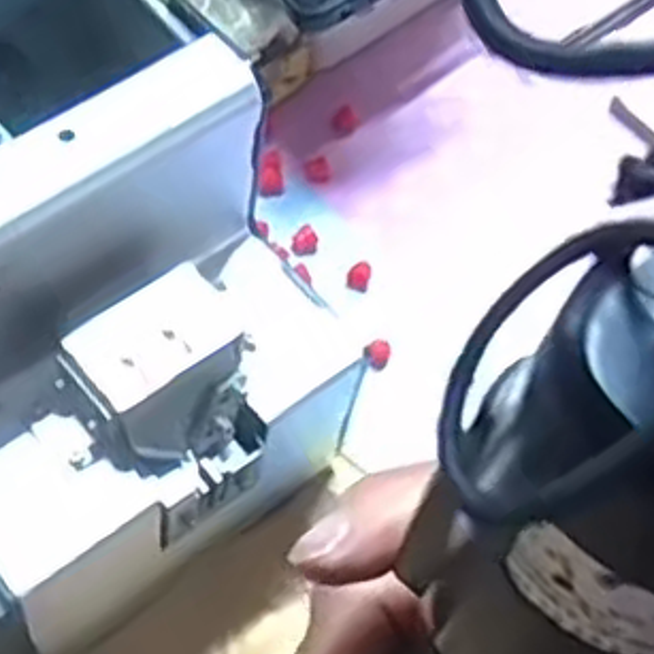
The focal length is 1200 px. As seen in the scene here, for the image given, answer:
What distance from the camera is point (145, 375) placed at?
316 millimetres

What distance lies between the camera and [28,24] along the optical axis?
356 mm

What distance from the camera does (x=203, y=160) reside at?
35.9cm

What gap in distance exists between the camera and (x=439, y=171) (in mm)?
496

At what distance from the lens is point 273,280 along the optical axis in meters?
0.364

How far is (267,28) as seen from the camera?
47.0 cm

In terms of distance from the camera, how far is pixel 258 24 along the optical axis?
0.467 metres

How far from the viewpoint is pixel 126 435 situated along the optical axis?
317 mm

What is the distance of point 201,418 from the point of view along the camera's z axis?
0.328m
